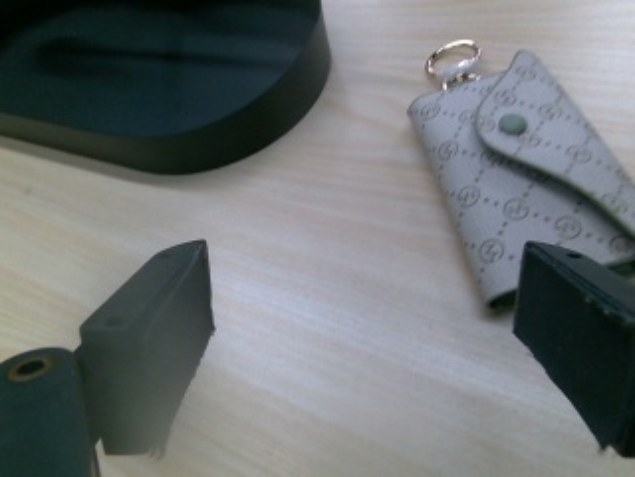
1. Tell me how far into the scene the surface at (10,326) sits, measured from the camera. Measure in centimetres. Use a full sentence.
The surface at (10,326) appears at a camera distance of 20.2 centimetres.
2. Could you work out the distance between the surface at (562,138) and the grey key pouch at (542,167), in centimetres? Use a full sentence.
Taking depth into account, the surface at (562,138) and the grey key pouch at (542,167) are 1.9 centimetres apart.
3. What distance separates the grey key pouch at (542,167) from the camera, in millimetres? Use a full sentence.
The grey key pouch at (542,167) is at a depth of 154 millimetres.
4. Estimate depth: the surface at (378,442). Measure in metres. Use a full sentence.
In camera coordinates, the surface at (378,442) has a depth of 0.146 metres.
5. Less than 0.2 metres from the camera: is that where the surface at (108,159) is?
Nope
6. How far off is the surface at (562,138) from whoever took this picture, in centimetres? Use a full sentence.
The depth of the surface at (562,138) is 16.1 centimetres.
